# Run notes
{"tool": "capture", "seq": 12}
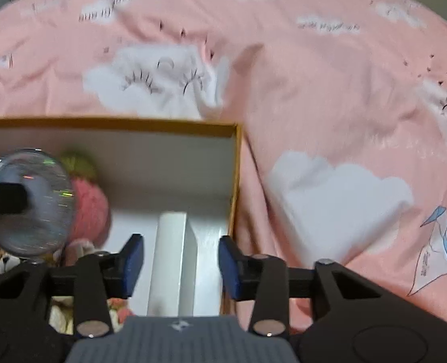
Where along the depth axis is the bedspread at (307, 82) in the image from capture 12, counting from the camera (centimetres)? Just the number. 31
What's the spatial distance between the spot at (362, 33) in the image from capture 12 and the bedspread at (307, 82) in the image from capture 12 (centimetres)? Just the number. 46
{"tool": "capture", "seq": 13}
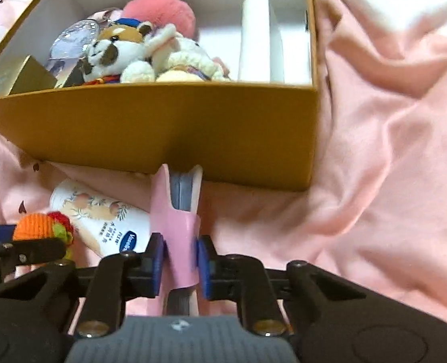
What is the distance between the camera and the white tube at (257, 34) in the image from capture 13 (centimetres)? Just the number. 21
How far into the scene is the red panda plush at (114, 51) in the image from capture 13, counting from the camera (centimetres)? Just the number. 22
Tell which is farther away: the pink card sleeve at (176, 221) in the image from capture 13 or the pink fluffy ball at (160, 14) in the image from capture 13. pink fluffy ball
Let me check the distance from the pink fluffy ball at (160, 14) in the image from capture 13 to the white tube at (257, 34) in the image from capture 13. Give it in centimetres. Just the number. 11
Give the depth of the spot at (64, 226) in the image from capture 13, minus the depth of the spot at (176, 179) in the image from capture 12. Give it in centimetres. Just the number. -9
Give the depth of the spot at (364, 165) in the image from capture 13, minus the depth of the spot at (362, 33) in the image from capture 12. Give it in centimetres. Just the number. -42
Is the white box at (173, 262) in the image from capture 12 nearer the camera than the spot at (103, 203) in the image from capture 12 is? Yes
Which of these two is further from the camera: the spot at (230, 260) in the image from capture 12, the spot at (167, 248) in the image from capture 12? spot at (167, 248) in the image from capture 12
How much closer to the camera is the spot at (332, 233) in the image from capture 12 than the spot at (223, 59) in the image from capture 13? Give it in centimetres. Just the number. 5
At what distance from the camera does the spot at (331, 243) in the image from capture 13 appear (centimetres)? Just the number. 19
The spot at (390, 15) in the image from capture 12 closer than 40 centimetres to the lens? No
